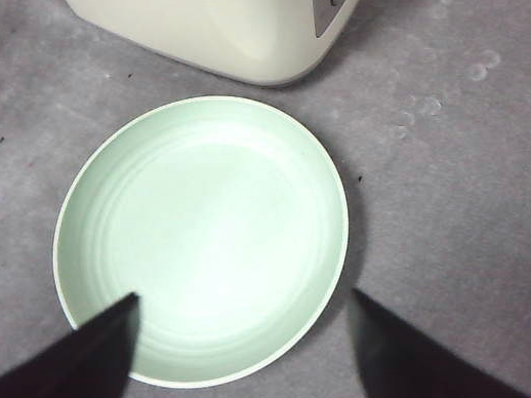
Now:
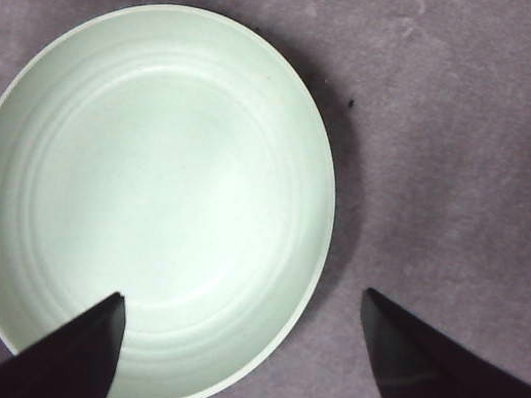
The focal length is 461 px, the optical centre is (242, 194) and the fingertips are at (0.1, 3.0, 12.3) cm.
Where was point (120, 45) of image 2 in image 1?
[195, 121]
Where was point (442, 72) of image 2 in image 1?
[425, 164]
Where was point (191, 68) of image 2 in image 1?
[244, 142]
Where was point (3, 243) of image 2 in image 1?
[80, 255]
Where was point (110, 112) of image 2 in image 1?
[179, 167]
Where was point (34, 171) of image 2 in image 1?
[112, 204]
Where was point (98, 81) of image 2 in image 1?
[174, 144]
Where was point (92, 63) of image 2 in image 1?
[172, 131]
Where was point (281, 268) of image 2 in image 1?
[300, 291]
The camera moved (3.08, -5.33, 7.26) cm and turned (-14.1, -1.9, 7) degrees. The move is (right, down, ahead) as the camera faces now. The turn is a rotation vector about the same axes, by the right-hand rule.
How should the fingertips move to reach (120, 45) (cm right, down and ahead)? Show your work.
Match in image 1: (195, 121)
Lens distortion: small
With the camera's turn undone = (195, 121) rotated by (14.1, 1.9, -7) degrees = (191, 4)
Disparity in x = 191 - 120 = 71 px
Pixels from centre = 191 - 242 = -51 px
Depth = (focal length · move right - pixels from centre · move ahead) / disparity = (461 · 3.08 - (-51) · 7.26) / 71 = (1419.88 - (-370.26)) / 71 = 1790.14 / 71 = 25.2 cm
Right of the camera = (x - centre x) · depth / focal length = (120 - 242) · 25.2 / 461 = -6.7 cm
Down from the camera = (y - centre y) · depth / focal length = (45 - 194) · 25.2 / 461 = -8.1 cm
From the fingertips = (right, down, depth) - fingertips = (-6.7, -8.1, 25.2) - (0.1, 3.0, 12.3) = (-6.8, -11.1, 12.9) cm
Between the fingers? no
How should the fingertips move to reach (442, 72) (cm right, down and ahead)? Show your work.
Match in image 1: (425, 164)
Lens distortion: small
With the camera's turn undone = (425, 164) rotated by (14.1, 1.9, -7) degrees = (441, 19)
Disparity in y = 19 - 72 = -53 px
Pixels from centre = 19 - 194 = -175 px
Depth = (focal length · move down - pixels from centre · move ahead) / disparity = (461 · (-5.33) - (-175) · 7.26) / (-53) = (-2457.13 - (-1270.5)) / (-53) = -1186.63 / (-53) = 22.4 cm
Right of the camera = (x - centre x) · depth / focal length = (442 - 242) · 22.4 / 461 = 9.7 cm
Down from the camera = (y - centre y) · depth / focal length = (72 - 194) · 22.4 / 461 = -5.9 cm
From the fingertips = (right, down, depth) - fingertips = (9.7, -5.9, 22.4) - (0.1, 3.0, 12.3) = (9.6, -8.9, 10.1) cm
Between the fingers? no
